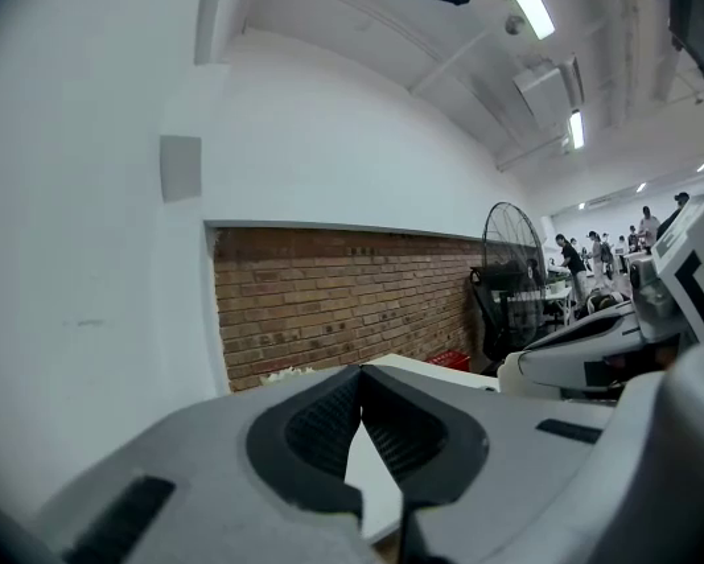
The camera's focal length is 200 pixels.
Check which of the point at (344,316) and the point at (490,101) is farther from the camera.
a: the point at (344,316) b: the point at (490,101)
b
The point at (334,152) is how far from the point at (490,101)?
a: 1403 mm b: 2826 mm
b
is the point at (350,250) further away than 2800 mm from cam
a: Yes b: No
b
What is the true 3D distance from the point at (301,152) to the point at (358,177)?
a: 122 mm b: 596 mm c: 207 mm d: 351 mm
d
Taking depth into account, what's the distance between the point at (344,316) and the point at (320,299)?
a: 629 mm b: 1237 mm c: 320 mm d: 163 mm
d
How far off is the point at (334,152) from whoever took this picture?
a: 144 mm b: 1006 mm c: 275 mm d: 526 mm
b
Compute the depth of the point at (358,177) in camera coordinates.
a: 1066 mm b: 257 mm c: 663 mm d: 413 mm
a
